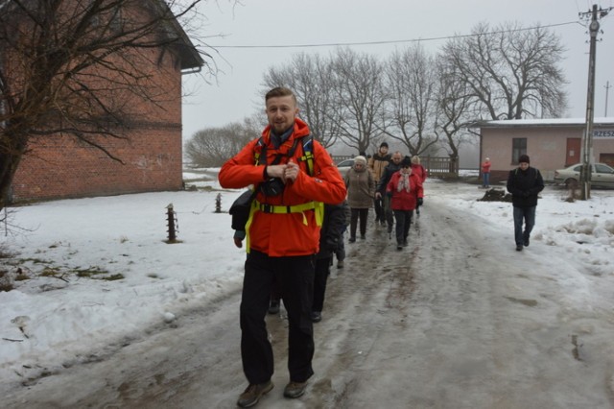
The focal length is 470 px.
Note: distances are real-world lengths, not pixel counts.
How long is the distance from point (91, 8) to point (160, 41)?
3.61ft

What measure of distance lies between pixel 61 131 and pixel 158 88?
2.77 metres

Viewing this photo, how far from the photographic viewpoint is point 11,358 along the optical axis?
152 inches

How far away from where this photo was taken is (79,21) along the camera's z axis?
5504 millimetres

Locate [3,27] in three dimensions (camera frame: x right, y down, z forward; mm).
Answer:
(-3551, -2070, 5488)

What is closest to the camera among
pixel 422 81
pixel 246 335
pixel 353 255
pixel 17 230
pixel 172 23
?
pixel 246 335

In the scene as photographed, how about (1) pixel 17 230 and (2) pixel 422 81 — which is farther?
(2) pixel 422 81

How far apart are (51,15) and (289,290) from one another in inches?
169

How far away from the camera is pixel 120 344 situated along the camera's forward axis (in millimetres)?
4355

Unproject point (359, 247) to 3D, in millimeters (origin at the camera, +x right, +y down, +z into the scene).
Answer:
(992, 810, 8906)

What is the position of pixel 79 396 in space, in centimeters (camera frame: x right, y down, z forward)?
(-165, 139, 340)

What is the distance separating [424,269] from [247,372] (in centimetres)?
454

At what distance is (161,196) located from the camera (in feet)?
66.7

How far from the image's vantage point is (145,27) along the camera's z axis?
5.84 metres

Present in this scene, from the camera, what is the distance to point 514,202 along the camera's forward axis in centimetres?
887

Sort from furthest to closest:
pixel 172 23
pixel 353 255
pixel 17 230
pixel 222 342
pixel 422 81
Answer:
pixel 422 81
pixel 17 230
pixel 353 255
pixel 172 23
pixel 222 342

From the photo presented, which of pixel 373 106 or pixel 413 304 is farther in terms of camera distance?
pixel 373 106

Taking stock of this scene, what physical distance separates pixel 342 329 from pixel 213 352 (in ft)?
4.17

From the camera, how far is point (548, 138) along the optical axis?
30219mm

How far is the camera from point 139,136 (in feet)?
70.0

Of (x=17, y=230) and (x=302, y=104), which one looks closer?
(x=17, y=230)

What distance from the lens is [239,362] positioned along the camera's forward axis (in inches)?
155

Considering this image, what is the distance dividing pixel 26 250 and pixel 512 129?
29509 millimetres
